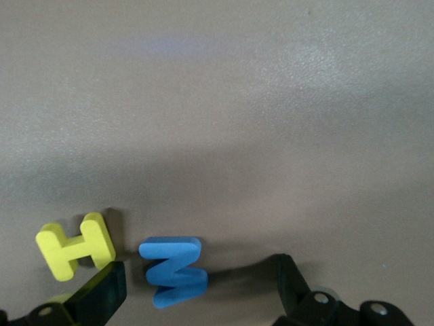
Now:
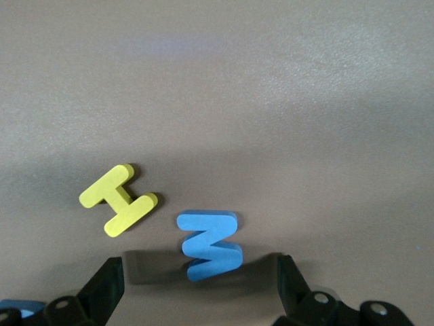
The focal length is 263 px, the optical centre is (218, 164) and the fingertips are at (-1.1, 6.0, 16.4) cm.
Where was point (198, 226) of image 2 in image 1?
[160, 254]
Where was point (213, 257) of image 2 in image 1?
[177, 285]
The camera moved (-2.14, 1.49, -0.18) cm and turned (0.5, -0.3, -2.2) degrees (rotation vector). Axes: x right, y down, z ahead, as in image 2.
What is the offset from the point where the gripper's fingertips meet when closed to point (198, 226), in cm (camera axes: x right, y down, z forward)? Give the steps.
Same point in image 1: (160, 254)
Lens distortion: small
Corrected for the turn = (160, 254) rotated by (-0.5, 0.3, 2.2) degrees = (158, 254)
Parallax in x = 158 - 198 = -40 px
Pixels from centre = 158 - 218 = -60 px
Depth = (focal length · move right - pixels from centre · move ahead) / parallax = (263 · (-2.14) - (-60) · (-0.18)) / (-40) = (-562.82 - 10.8) / (-40) = -573.62 / (-40) = 14.3 cm
Right of the camera = (x - centre x) · depth / focal length = (198 - 218) · 14.3 / 263 = -1.1 cm
Down from the camera = (y - centre y) · depth / focal length = (226 - 164) · 14.3 / 263 = 3.4 cm
Offset = (right, down, depth) - fingertips = (-1.1, 3.4, 14.3) - (-1.1, 6.0, 16.4) = (0.0, -2.6, -2.1) cm
Is that point where the fingertips would close? no
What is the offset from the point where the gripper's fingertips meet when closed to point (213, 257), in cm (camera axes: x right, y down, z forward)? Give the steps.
Same point in image 1: (177, 285)
Lens distortion: small
Corrected for the turn = (177, 285) rotated by (-0.5, 0.3, 2.2) degrees = (174, 286)
Parallax in x = 174 - 213 = -39 px
Pixels from centre = 174 - 218 = -44 px
Depth = (focal length · move right - pixels from centre · move ahead) / parallax = (263 · (-2.14) - (-44) · (-0.18)) / (-39) = (-562.82 - 7.92) / (-39) = -570.74 / (-39) = 14.6 cm
Right of the camera = (x - centre x) · depth / focal length = (213 - 218) · 14.6 / 263 = -0.3 cm
Down from the camera = (y - centre y) · depth / focal length = (257 - 164) · 14.6 / 263 = 5.2 cm
Offset = (right, down, depth) - fingertips = (-0.3, 5.2, 14.6) - (-1.1, 6.0, 16.4) = (0.8, -0.8, -1.8) cm
Is that point where the fingertips would close? yes
